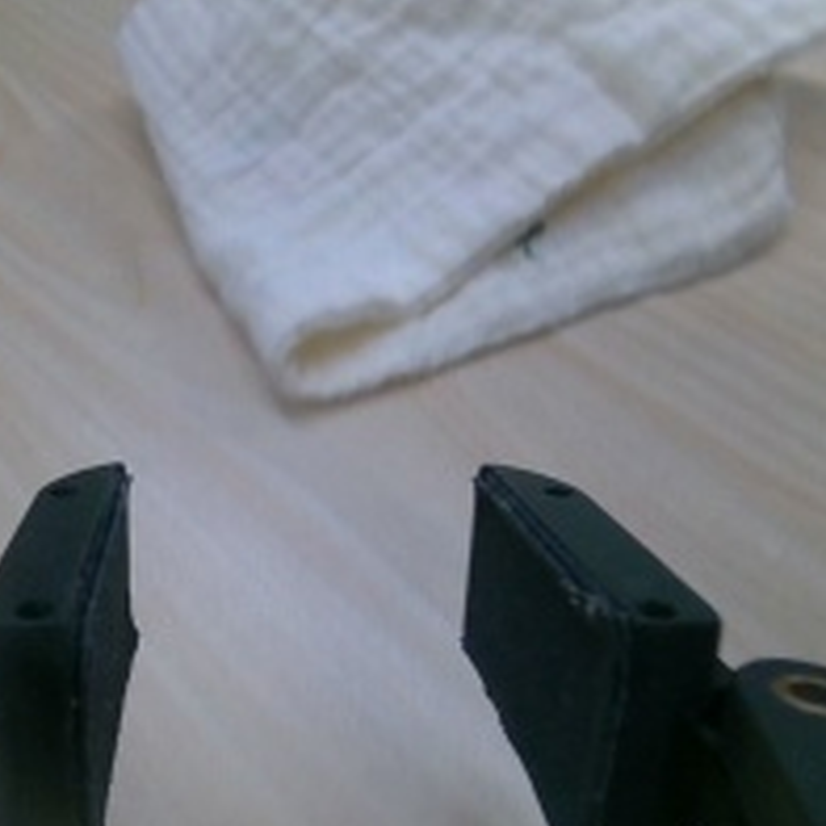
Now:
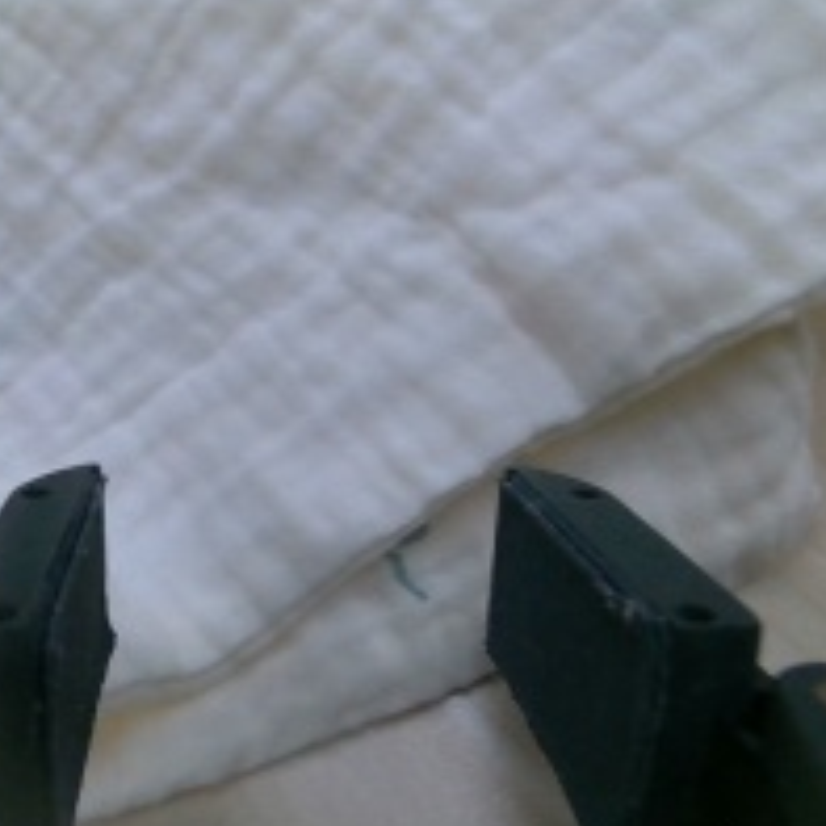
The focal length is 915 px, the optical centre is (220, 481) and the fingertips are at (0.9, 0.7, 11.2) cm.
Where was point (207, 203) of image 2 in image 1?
[403, 36]
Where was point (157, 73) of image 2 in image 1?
out of view
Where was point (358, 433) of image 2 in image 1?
[502, 166]
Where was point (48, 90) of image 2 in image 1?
out of view
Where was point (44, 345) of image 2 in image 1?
[287, 136]
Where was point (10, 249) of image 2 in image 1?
[267, 75]
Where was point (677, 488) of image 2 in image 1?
[700, 196]
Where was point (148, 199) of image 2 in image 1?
[365, 35]
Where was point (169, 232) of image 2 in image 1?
[378, 55]
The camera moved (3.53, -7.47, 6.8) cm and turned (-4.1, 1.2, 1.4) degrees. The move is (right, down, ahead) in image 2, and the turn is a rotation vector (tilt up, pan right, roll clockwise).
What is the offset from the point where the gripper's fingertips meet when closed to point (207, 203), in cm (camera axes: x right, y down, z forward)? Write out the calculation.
Match in image 1: (403, 36)
Lens distortion: small
With the camera's turn undone = (403, 36) rotated by (4.1, -1.2, -1.4) degrees = (378, -50)
Parallax in y = -50 - 203 = -253 px
Pixels from centre = -50 - 481 = -531 px
Depth = (focal length · move down - pixels from centre · move ahead) / parallax = (915 · (-7.47) - (-531) · 6.8) / (-253) = (-6835.05 - (-3610.8)) / (-253) = -3224.25 / (-253) = 12.7 cm
Right of the camera = (x - centre x) · depth / focal length = (207 - 220) · 12.7 / 915 = -0.2 cm
Down from the camera = (y - centre y) · depth / focal length = (203 - 481) · 12.7 / 915 = -3.9 cm
Offset = (right, down, depth) - fingertips = (-0.2, -3.9, 12.7) - (0.9, 0.7, 11.2) = (-1.1, -4.6, 1.5) cm
If I closed now, would that point be between the fingertips? no
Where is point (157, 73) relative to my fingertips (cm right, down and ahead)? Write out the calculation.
Match in image 1: out of view, so can't triangulate
Estimated depth ≈ 12.5 cm
Right of the camera = (x - centre x) · depth / focal length = (157 - 220) · 12.5 / 915 = -0.9 cm
Down from the camera = (y - centre y) · depth / focal length = (73 - 481) · 12.5 / 915 = -5.6 cm
Offset = (right, down, depth) - fingertips = (-0.9, -5.6, 12.5) - (0.9, 0.7, 11.2) = (-1.8, -6.3, 1.3) cm
If I closed now, would that point be between the fingertips? no
